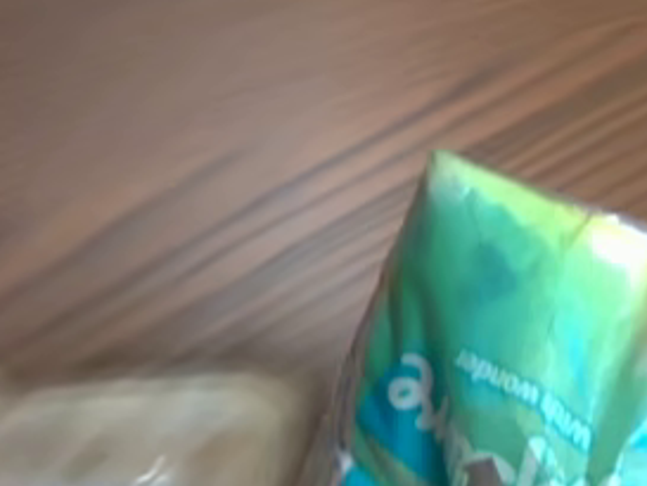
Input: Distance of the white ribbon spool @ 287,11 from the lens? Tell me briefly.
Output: No white ribbon spool in view, so I can't say.
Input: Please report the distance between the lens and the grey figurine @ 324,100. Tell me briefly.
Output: I'd need a view that shows the grey figurine, and this one doesn't.
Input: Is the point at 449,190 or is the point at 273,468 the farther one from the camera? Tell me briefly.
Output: The point at 273,468 is the farther one.
